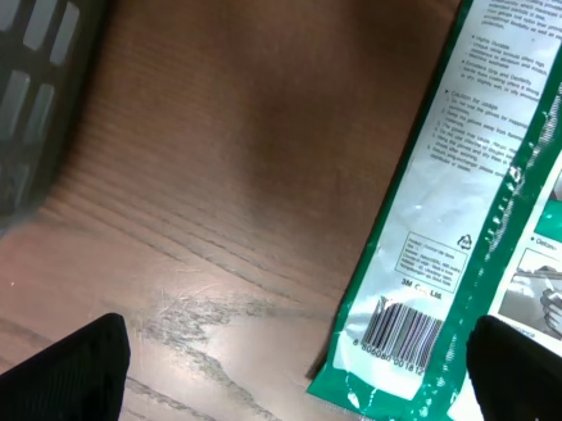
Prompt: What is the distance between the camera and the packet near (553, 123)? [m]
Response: 0.21 meters.

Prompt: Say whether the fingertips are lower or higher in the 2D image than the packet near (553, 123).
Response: Lower.

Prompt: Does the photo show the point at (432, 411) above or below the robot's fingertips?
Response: Below.

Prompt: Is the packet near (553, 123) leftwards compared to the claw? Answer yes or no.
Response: No.

